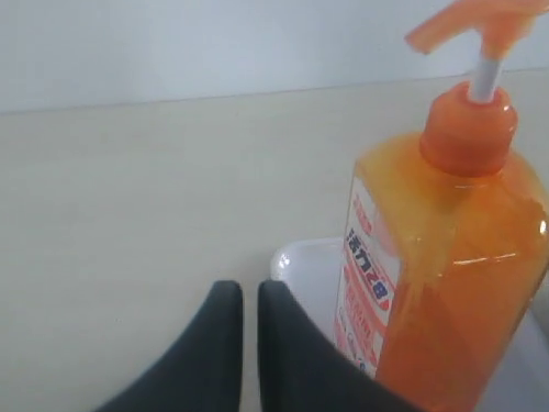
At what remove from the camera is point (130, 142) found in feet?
1.958

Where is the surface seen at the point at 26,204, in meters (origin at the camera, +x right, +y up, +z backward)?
(-0.241, 0.001, -0.520)

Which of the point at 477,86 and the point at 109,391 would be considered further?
the point at 109,391

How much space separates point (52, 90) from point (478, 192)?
52.9 cm

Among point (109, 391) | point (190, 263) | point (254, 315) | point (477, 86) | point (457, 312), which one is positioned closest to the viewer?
point (254, 315)

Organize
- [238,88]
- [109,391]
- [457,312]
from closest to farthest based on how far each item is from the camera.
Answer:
[457,312] → [109,391] → [238,88]

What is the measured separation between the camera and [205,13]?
0.586 metres

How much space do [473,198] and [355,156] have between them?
1.169 ft

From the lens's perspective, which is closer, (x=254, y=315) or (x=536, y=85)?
(x=254, y=315)

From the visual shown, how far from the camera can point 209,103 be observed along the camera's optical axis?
0.657 metres

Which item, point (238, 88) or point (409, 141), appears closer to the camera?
point (409, 141)

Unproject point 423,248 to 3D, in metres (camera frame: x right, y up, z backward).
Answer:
(0.065, -0.019, -0.239)

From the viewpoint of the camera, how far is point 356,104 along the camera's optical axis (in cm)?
66.2

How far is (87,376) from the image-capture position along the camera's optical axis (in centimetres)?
39.6

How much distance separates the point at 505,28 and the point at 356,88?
19.86 inches

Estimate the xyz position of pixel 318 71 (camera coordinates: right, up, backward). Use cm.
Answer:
(5.5, 16.5, -66.7)

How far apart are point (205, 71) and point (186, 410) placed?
605 mm

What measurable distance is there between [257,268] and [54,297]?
17.1 centimetres

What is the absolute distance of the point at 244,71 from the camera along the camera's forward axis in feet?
2.120

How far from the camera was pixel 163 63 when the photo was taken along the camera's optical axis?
2.030ft

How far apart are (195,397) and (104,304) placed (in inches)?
15.63

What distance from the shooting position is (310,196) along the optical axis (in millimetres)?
542

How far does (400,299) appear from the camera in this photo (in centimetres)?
26.0
